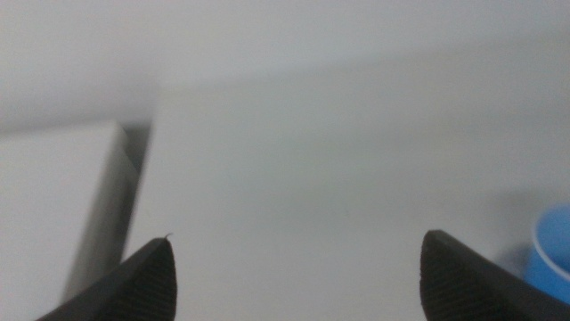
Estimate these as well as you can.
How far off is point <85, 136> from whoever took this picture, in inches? 23.9 in.
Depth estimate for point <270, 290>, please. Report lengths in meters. 0.393 m.
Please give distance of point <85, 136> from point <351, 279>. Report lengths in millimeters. 452 mm.
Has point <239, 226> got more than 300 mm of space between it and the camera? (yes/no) Yes.
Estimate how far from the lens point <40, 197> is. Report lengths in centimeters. 53.7 cm.
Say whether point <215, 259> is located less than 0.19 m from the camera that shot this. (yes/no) No.
